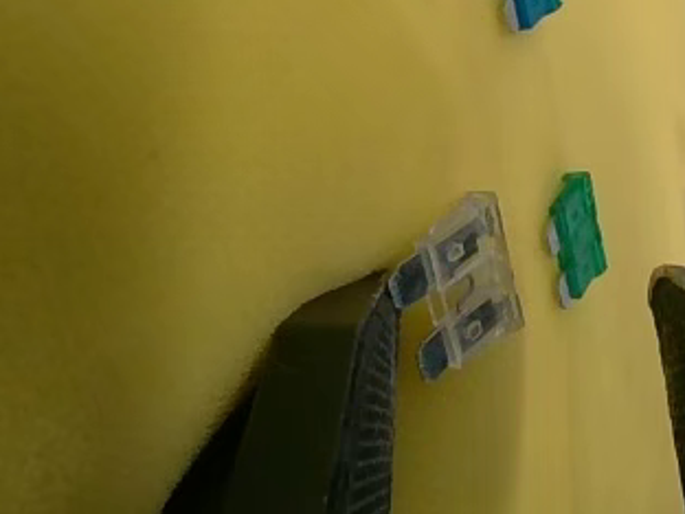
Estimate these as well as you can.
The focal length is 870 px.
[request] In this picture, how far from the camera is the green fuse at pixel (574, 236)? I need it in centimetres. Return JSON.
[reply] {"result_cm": 14}
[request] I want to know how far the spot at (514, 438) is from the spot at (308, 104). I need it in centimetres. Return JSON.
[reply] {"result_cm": 6}
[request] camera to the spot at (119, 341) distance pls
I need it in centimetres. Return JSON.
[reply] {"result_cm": 6}
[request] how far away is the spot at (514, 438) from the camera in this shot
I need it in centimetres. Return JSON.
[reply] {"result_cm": 12}
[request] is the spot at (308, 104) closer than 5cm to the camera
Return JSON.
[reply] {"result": false}
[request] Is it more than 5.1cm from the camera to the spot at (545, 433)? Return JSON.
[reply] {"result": true}
